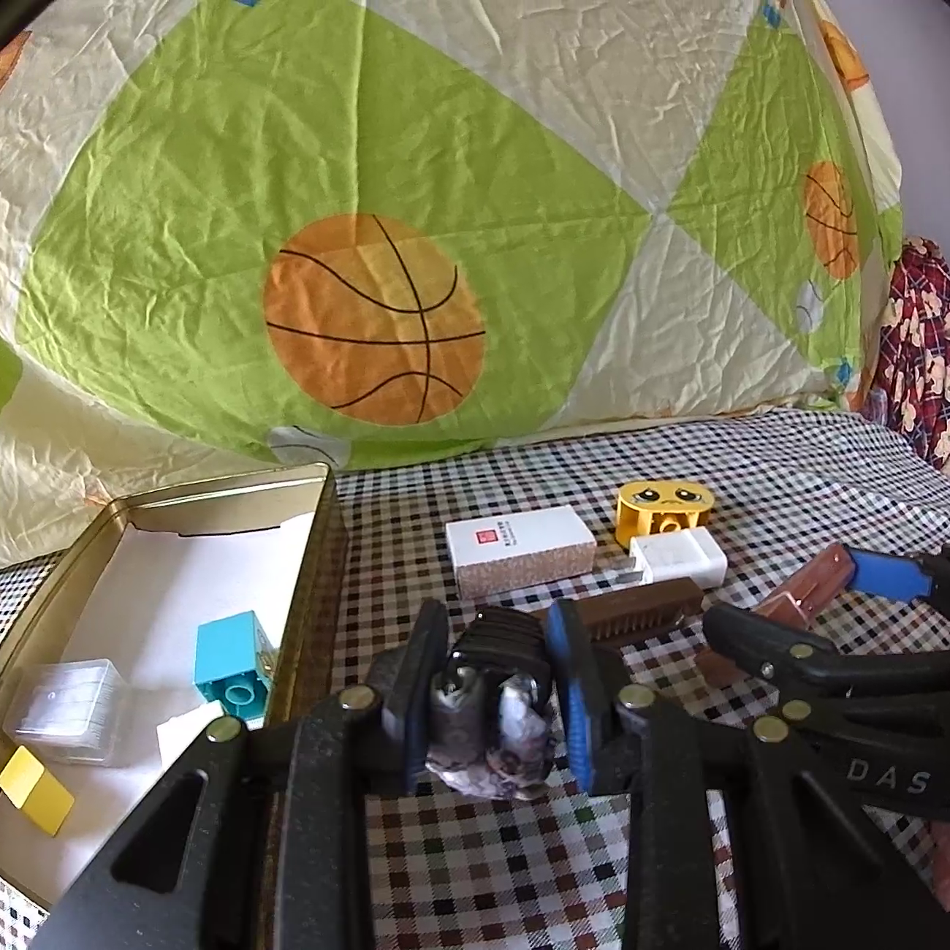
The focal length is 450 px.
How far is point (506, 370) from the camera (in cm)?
33.4
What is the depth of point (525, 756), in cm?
8.5
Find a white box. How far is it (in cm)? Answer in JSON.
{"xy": [500, 552], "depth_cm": 23.4}
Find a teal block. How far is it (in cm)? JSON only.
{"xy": [232, 658], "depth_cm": 15.5}
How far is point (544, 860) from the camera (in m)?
0.117
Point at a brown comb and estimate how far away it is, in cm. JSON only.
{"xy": [617, 618], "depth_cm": 19.4}
